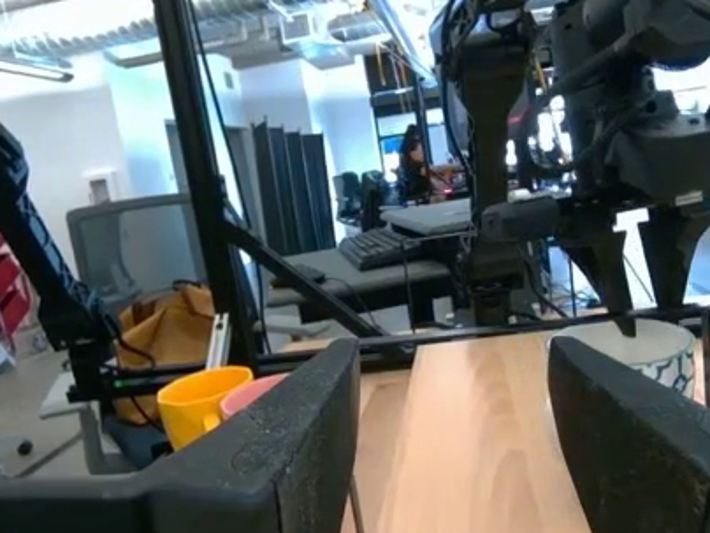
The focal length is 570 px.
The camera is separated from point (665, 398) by 7.4 centimeters.
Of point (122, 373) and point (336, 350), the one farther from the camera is point (122, 373).
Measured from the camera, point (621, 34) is 28.8 centimeters away.
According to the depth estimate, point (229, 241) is 77.8 centimeters from the camera.
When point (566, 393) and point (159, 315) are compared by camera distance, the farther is point (159, 315).
